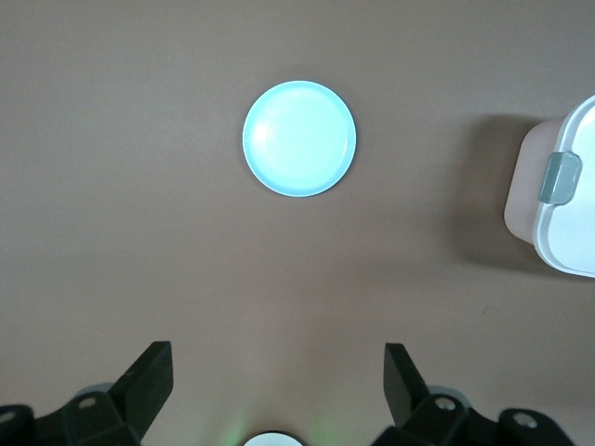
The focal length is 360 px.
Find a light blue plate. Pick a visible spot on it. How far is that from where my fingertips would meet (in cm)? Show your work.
Where the fingertips would meet: at (277, 363), depth ≈ 16.4 cm
Light blue plate: at (298, 127), depth ≈ 59.6 cm
Forward = object depth − fingertip depth = 59.6 − 16.4 = 43.2 cm
Right of the fingertips ≈ 0.8 cm
Down from the fingertips ≈ -22.6 cm
Total distance = √(forward² + right² + down²) = √(43.2² + 0.8² + (-22.6)²) = 48.8 cm
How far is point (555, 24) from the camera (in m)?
0.561
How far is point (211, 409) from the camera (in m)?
0.702
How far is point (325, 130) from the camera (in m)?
0.594
